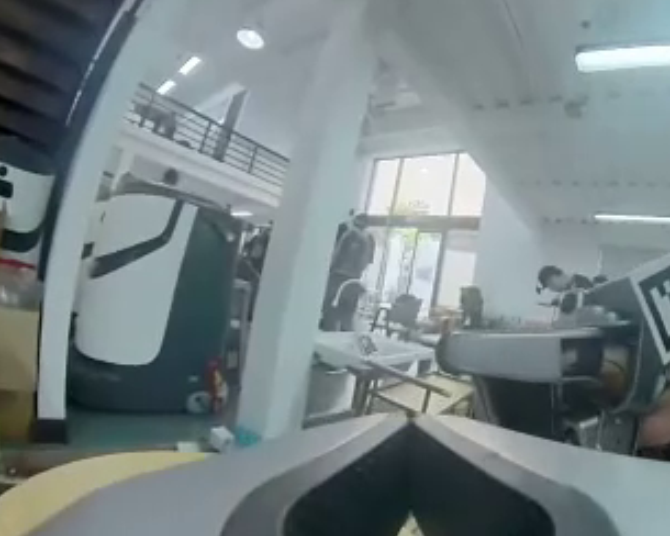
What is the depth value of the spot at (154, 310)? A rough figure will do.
1.4 m
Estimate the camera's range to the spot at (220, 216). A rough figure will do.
1.6 m
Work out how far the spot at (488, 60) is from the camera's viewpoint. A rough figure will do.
2.0 m
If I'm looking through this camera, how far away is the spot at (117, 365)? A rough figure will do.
1.4 m
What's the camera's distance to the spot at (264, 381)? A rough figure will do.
1.4 m
